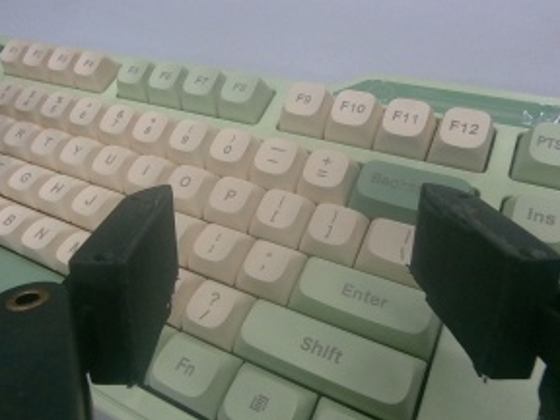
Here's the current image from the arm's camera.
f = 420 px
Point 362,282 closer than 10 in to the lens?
yep

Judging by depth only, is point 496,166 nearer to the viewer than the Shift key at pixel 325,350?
nope

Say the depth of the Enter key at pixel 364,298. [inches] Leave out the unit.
4.7

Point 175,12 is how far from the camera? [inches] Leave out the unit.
11.7

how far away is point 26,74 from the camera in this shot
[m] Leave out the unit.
0.218

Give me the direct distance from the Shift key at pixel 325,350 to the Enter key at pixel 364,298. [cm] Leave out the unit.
1.8

